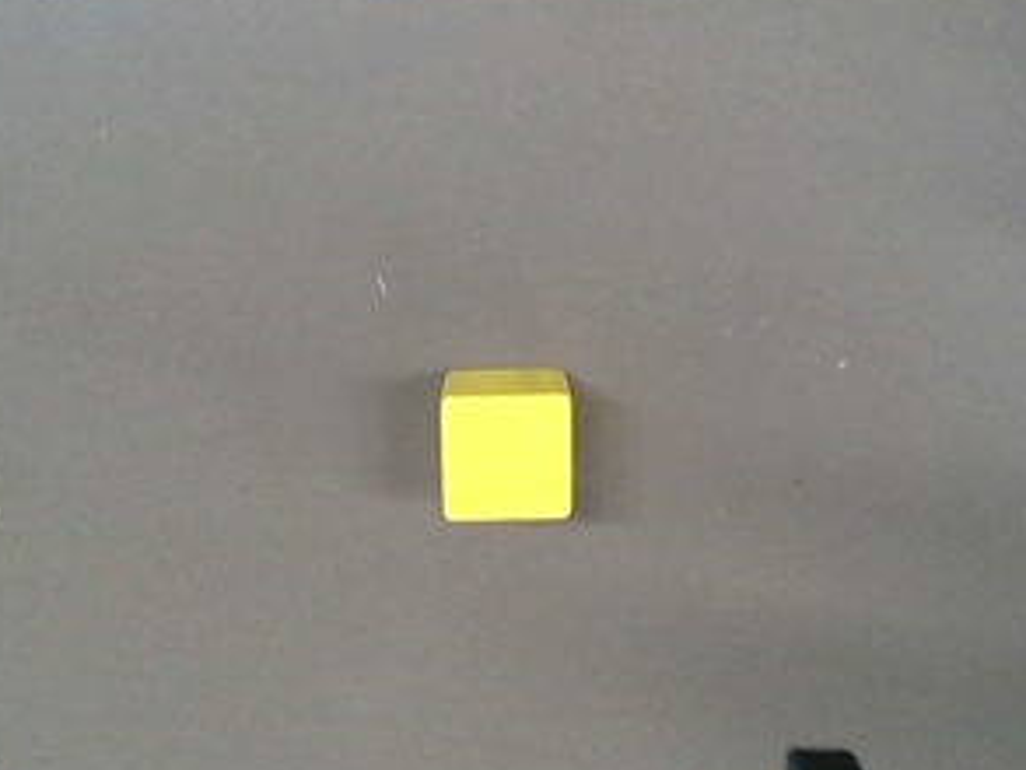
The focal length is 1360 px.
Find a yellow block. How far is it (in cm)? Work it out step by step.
Position in the image: (505, 421)
Edge pixels: (442, 444), (572, 444)
Apparent span = 572 - 442 = 130 px
True span ≈ 5.0 cm
Distance = focal length × true span / apparent span = 1360 × 5.0 / 130 = 52.3 cm
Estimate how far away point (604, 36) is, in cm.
53.9
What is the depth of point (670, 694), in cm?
58.0
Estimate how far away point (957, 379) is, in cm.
55.2
